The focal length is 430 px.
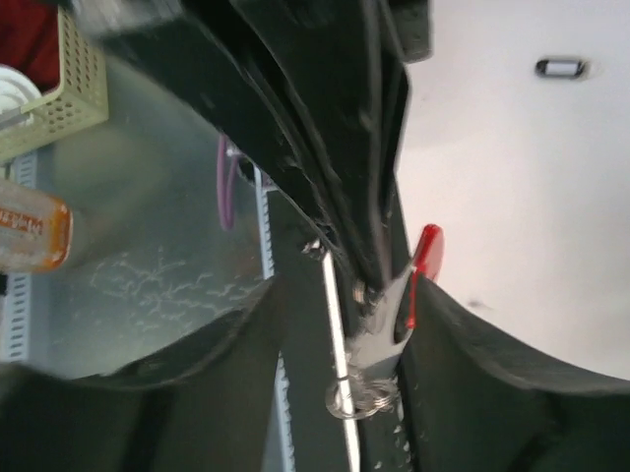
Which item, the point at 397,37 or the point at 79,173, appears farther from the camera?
the point at 79,173

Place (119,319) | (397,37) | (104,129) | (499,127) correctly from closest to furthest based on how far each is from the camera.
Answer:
(397,37) → (499,127) → (119,319) → (104,129)

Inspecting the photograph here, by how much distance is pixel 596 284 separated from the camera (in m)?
0.379

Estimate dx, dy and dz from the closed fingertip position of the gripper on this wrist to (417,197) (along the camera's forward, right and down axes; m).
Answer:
(0.305, 0.100, -0.059)

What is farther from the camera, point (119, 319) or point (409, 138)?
point (119, 319)

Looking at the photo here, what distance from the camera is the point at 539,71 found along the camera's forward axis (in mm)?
437

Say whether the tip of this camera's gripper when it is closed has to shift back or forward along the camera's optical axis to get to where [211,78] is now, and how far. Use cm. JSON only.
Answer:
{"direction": "back", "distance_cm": 5.7}

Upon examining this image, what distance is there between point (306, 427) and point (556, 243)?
0.312 metres

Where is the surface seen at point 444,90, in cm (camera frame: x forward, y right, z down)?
(47.1, 14.8, -16.5)

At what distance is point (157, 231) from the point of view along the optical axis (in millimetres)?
548

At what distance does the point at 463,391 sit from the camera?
0.257ft

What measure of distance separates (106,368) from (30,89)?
0.386m

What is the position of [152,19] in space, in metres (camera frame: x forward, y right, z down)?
(0.075, -0.028, -0.037)

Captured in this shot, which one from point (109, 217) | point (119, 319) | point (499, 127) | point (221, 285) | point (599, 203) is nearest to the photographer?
point (599, 203)

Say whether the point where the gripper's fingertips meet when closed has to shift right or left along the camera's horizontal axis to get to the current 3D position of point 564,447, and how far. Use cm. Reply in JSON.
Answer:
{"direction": "right", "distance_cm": 1.7}

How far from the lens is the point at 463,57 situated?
1.549 feet

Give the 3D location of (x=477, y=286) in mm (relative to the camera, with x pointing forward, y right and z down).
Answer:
(414, 164, 51)

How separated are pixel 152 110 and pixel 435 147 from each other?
387 millimetres

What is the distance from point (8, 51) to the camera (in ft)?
2.053

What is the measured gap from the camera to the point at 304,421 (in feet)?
1.430

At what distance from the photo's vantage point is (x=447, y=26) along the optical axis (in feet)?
1.598

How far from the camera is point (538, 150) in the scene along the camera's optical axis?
422 millimetres

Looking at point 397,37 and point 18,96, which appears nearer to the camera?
point 397,37

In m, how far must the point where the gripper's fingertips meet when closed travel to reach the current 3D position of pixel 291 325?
0.326

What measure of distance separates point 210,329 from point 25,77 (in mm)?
669

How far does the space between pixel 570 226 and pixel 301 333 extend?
0.295 metres

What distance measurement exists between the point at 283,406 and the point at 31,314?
1.218 feet
